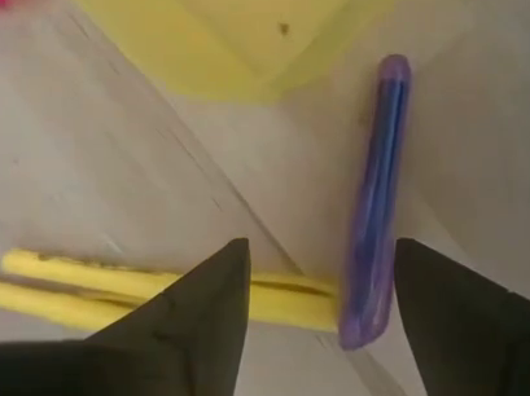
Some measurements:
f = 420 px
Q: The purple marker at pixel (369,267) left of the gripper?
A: no
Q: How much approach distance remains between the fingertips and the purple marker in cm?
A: Something like 1.9 cm.
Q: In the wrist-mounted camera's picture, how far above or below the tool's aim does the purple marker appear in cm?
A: Target offset 1.5 cm down.
